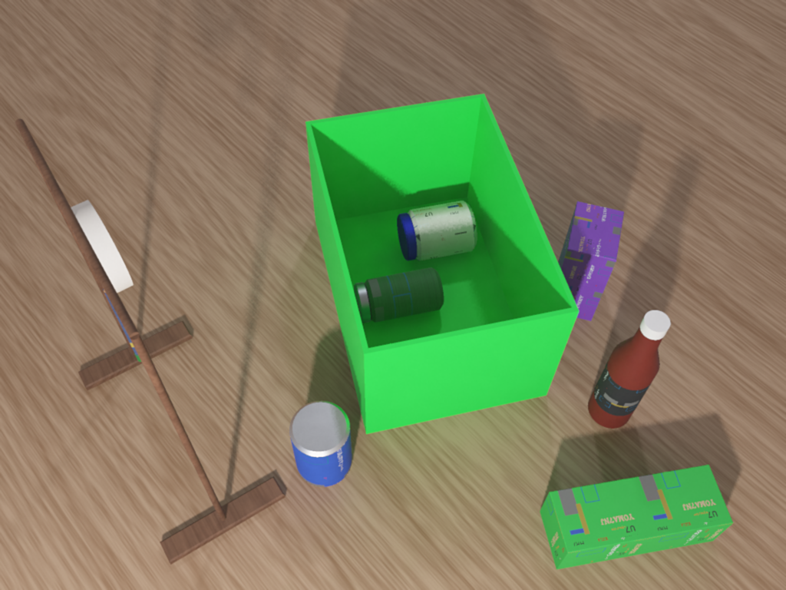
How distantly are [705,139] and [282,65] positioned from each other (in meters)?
0.779

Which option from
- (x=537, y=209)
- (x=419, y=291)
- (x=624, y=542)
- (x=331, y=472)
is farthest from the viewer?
(x=537, y=209)

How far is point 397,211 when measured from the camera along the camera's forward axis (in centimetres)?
131.0

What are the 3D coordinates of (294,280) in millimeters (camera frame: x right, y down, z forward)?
(-152, -23, 1235)

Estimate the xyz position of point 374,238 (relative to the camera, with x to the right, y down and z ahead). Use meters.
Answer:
(-0.029, -0.090, 1.278)

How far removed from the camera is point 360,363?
38.60 inches

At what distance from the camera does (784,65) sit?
5.018 ft

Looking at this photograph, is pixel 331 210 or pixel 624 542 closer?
pixel 624 542

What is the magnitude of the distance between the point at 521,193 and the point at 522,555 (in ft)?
1.515

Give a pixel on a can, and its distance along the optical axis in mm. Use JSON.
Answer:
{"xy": [321, 443], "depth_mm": 968}

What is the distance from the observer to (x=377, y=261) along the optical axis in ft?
4.112

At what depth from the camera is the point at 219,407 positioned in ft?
3.652

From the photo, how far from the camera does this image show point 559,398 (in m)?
1.130

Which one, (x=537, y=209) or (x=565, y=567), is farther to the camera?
(x=537, y=209)

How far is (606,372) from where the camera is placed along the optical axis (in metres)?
1.033

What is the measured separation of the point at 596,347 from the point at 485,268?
0.208 metres

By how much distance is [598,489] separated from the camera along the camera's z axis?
98.1cm

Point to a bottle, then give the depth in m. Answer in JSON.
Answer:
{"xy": [629, 373], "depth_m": 0.988}

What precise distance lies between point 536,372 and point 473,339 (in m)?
0.160
